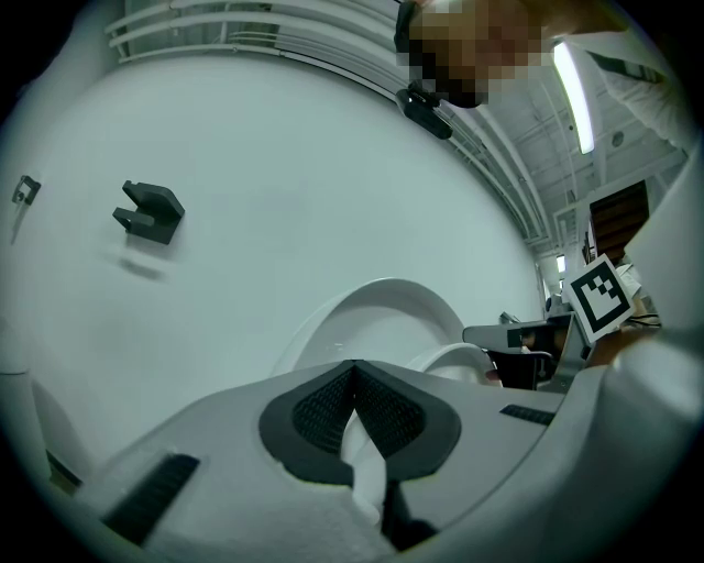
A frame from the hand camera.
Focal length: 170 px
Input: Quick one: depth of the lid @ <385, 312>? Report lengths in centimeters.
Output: 21.1 centimeters
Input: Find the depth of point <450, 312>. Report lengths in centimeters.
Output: 25.0 centimeters
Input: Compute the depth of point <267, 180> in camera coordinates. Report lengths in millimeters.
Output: 342 millimeters
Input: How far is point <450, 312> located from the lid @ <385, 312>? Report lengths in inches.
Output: 5.0 inches
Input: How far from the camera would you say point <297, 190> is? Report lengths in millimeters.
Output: 369 millimeters
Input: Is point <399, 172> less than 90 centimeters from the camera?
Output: yes
